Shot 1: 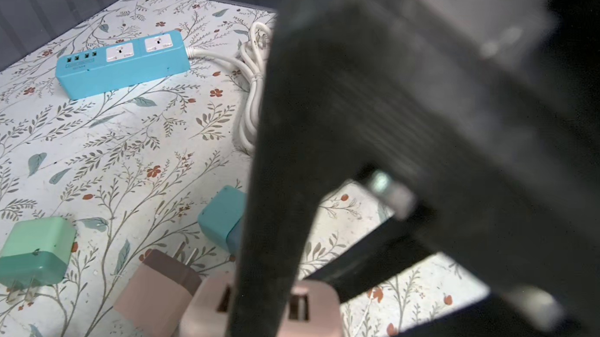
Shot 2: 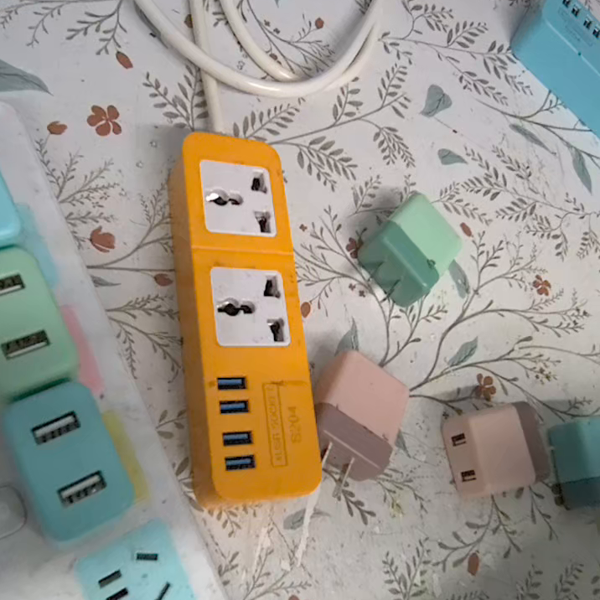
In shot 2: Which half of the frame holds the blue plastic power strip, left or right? right
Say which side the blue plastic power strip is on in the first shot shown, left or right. left
